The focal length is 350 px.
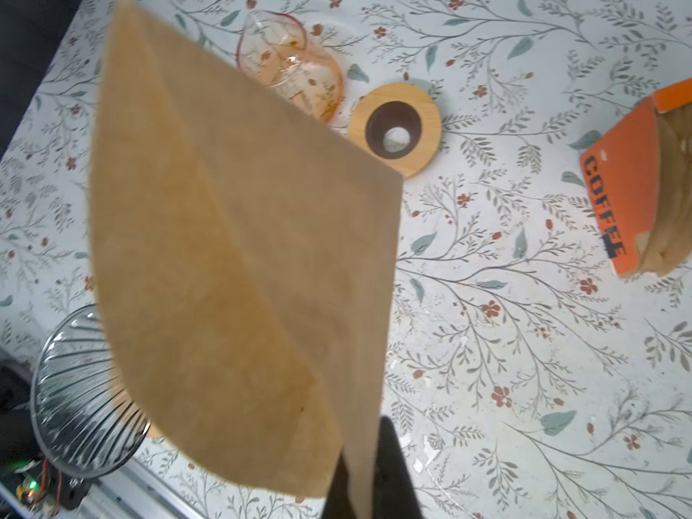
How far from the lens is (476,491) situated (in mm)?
333

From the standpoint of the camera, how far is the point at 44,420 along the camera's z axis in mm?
293

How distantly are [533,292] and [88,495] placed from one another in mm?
540

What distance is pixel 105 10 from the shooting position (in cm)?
52.9

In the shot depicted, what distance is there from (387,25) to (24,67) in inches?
21.80

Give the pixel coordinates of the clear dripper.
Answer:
(71,391)

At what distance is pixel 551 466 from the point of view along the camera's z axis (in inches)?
12.45

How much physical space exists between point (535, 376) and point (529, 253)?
10.8 centimetres

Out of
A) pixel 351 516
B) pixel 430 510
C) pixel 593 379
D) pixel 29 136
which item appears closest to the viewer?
pixel 351 516

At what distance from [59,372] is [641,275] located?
49.3 centimetres

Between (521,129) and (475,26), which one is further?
(475,26)

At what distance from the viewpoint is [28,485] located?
46.9cm

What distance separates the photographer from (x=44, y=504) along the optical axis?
0.467 m

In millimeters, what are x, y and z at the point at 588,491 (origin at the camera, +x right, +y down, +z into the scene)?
(213, 189, 306)

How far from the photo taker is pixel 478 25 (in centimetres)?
36.9

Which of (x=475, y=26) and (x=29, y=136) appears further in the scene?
(x=29, y=136)

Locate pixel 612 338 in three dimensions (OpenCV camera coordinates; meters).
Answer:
(0.244, 0.067, 0.310)

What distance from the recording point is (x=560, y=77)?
33.9 centimetres
